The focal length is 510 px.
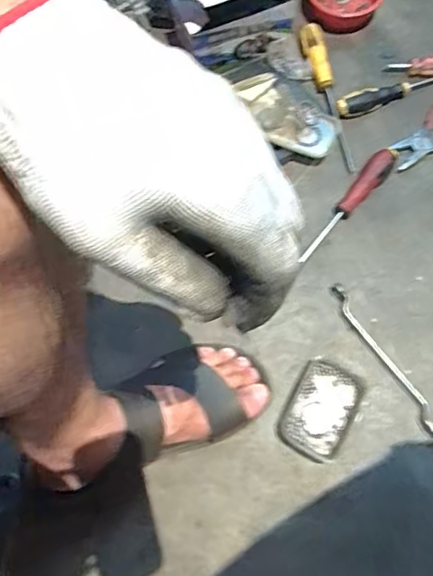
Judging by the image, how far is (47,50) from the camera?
16.0cm

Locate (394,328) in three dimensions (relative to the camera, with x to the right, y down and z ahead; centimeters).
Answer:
(21.9, 4.3, 62.6)

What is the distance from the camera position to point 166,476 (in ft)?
2.00

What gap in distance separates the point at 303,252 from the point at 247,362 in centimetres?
15.8

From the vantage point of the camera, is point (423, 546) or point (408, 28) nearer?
point (423, 546)

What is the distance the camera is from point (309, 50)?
27.72 inches

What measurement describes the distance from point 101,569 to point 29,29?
57.5 cm

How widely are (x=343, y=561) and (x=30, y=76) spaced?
567 millimetres

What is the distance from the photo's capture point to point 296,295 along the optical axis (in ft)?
2.10

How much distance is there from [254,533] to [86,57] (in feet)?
1.76

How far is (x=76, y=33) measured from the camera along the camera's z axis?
16.7 centimetres

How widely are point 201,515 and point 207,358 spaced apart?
0.16 m

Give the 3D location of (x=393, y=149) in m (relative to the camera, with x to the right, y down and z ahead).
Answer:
(0.245, -0.193, 0.663)

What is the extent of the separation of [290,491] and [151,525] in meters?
0.15

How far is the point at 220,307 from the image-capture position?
0.680ft

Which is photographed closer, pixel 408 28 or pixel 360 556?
pixel 360 556

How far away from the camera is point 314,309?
636mm

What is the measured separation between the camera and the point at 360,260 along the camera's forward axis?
0.65 meters

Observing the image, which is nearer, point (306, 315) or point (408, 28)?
point (306, 315)

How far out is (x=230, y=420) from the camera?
0.59 metres

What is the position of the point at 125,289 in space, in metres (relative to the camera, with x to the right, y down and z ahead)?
(-0.113, -0.006, 0.665)
